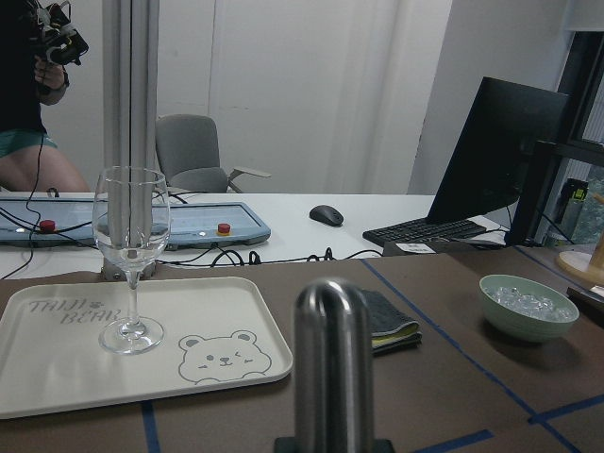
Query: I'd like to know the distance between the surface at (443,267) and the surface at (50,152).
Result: 1.237 m
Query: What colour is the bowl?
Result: Pale green
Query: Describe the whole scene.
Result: A brown table with blue lines holds a cream tray with a bear drawing and a stemmed glass, a folded dark cloth and a bowl of clear pieces. Behind it is a white desk with a mouse, keyboard, monitor and cables, plus a grey office chair. A metallic rounded part stands in the foreground, and a person is partly visible at the upper left.
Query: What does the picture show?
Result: A table with a wine glass on a bear-decorated tray, a folded cloth and a bowl, with a desk and monitor behind it.
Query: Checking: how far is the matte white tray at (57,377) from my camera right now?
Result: 0.436 m
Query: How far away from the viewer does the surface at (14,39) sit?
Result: 1.135 m
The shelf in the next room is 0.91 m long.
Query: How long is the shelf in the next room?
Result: 0.91 m
